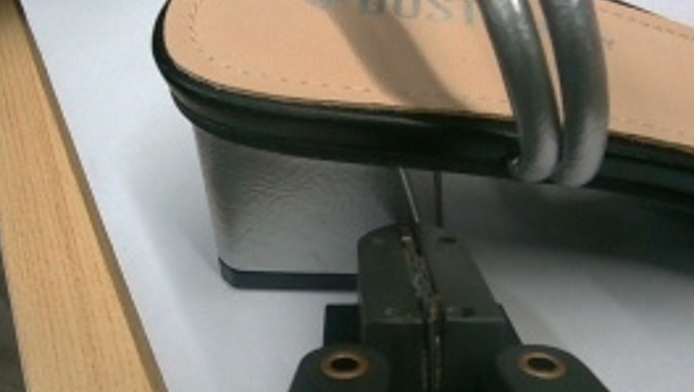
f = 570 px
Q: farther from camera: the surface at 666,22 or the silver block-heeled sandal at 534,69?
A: The surface at 666,22
